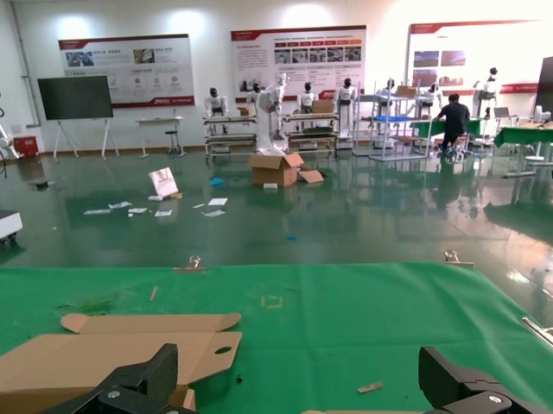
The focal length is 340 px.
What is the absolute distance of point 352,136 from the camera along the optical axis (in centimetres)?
699.3

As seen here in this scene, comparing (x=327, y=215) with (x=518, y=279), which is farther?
(x=327, y=215)

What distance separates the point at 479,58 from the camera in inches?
256.18

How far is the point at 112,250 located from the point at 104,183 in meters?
2.51

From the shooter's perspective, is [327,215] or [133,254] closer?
[133,254]

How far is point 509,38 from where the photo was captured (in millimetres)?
6387

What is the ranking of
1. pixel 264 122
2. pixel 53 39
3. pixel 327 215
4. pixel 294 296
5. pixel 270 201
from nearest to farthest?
pixel 294 296
pixel 327 215
pixel 270 201
pixel 264 122
pixel 53 39

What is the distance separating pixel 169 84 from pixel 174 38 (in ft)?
2.92

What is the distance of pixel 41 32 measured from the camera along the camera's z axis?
655.8cm

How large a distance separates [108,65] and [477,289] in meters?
7.84

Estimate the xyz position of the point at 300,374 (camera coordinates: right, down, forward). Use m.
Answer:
(0.030, 0.226, 0.458)

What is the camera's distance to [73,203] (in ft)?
13.13

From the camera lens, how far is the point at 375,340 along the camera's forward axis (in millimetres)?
519

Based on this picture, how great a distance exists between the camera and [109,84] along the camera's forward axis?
270.26 inches

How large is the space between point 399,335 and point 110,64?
7.85 metres

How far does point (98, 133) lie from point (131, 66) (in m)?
1.56

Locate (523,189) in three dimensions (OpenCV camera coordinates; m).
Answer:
(3.107, -0.251, 4.250)

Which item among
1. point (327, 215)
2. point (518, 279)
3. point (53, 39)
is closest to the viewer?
point (518, 279)

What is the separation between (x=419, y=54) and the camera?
6597 mm

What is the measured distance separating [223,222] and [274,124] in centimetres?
288.9

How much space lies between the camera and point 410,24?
667.2 cm

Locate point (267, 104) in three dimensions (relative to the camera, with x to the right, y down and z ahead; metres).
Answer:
(-0.181, -1.730, 5.603)
